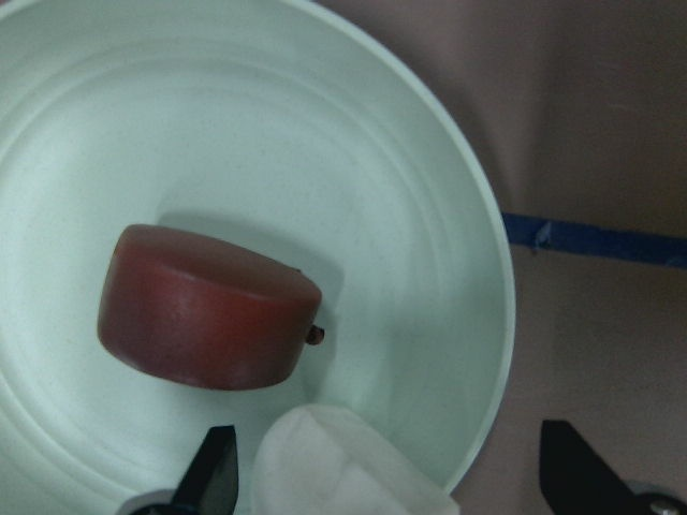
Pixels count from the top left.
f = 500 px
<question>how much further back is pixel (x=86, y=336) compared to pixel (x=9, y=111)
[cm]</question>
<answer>about 2.5 centimeters</answer>
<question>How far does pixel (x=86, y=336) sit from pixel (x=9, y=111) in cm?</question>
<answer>about 7.7 centimeters</answer>
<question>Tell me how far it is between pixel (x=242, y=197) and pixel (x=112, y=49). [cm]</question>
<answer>about 5.6 centimeters</answer>
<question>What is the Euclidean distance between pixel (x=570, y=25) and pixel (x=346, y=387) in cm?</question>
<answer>about 13.6 centimeters</answer>
